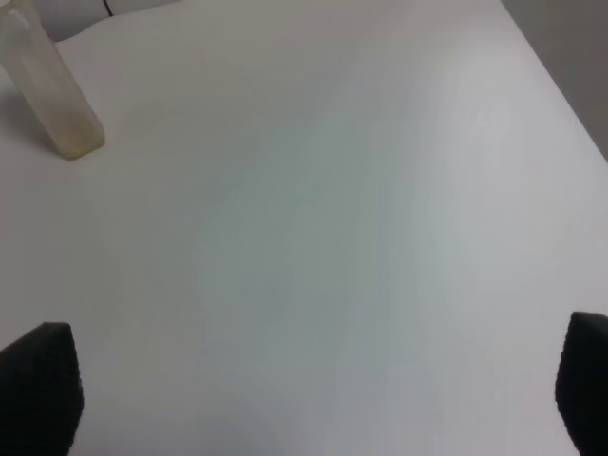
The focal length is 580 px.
Seen from the camera, the bottle seen at (51, 94) lies at a depth of 48.7 cm.
The distance between the lens and the point at (528, 226) is 43.5 cm.
Relative to the camera, the point at (40, 186) sits at a depth of 51.1 cm.
From the viewpoint of this photo, the point at (191, 106) is 56.1 cm away.
Measured from the camera, the point at (309, 208) is 46.6 cm away.
The point at (94, 105) sits deeper in the scene than the point at (522, 223), by 14.0 cm.
